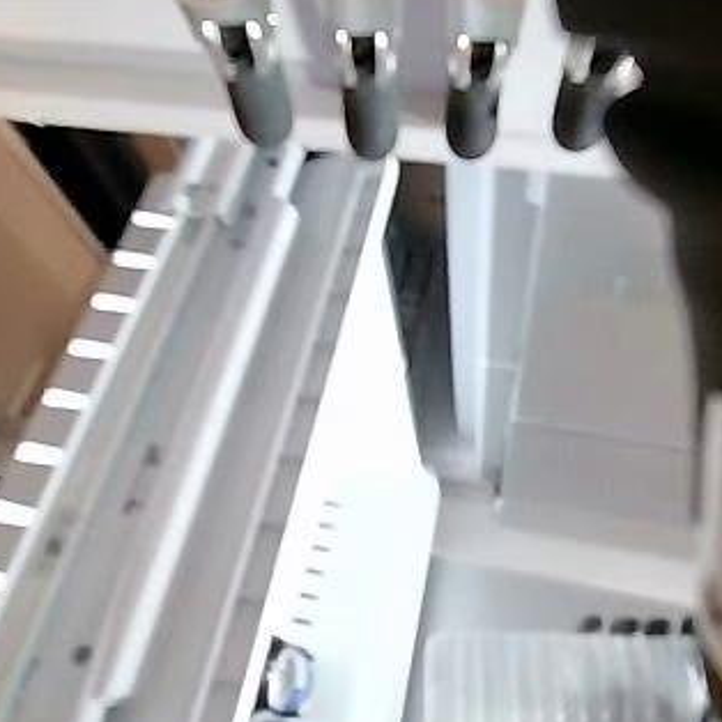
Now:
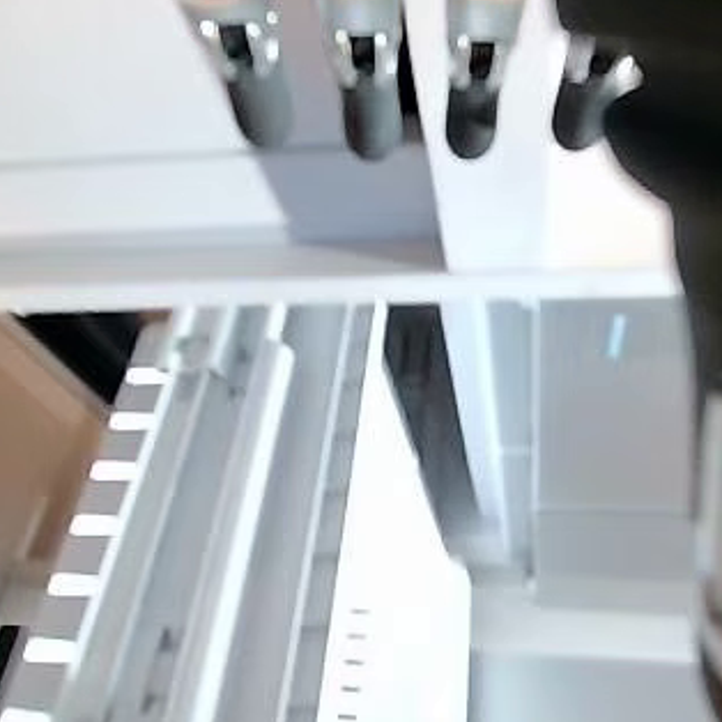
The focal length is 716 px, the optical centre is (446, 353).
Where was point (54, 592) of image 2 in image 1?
[47, 403]
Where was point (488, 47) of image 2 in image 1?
on the gripper
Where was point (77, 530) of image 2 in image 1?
[73, 351]
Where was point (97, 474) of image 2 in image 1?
[97, 304]
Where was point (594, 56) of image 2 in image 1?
on the gripper
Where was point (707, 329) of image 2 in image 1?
on the gripper
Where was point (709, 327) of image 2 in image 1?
on the gripper
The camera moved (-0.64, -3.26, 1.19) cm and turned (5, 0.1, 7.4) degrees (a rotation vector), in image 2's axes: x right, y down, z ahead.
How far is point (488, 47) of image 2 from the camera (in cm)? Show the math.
Same point in image 1: it moves with the camera, so can't triangulate
Depth by eye ≈ 14.3 cm
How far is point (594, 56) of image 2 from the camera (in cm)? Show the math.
Same point in image 1: it moves with the camera, so can't triangulate
Depth by eye ≈ 14.1 cm
